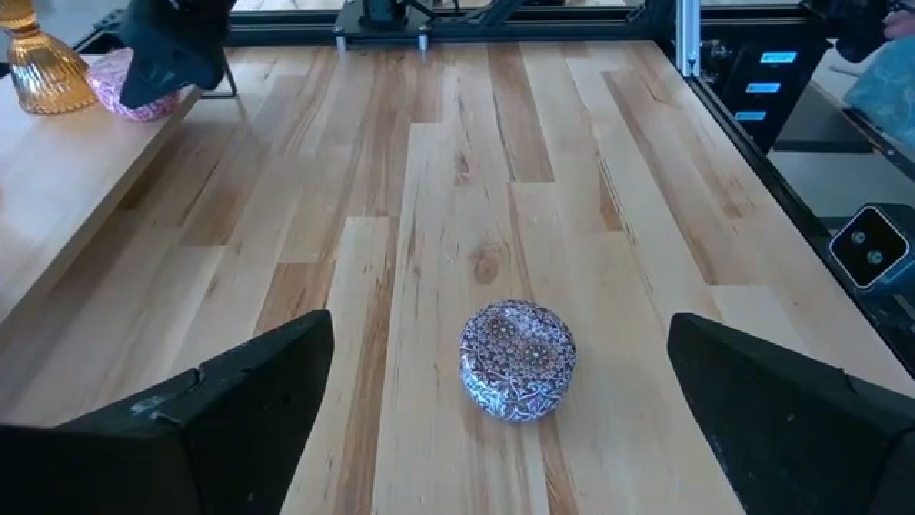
Query: How far is the lilac round holder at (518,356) displaced vertically from the end effector's aim, in the end effector frame? No need to be exact.
Result: Down: 74 mm.
Query: Give the horizontal offset in the image from the fingertips to the lilac round holder. No need to be exact.
Result: Right: 20 mm.
Query: Where along the depth axis is the lilac round holder, counting from the camera? No need to be exact.
Result: 242 mm.
